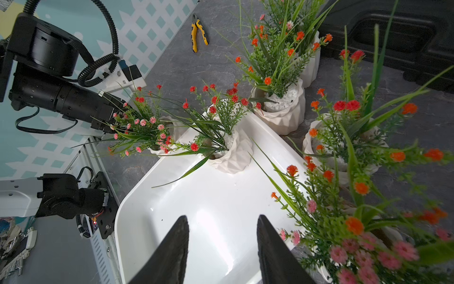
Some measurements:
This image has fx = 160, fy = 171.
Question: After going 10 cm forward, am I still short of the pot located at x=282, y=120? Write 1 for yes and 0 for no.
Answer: 1

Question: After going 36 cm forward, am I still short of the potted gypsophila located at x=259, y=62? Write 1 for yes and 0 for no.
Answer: 0

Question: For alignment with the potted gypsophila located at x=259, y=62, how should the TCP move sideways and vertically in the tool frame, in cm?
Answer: 4.7 cm right and 7.7 cm up

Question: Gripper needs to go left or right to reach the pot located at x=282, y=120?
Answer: right

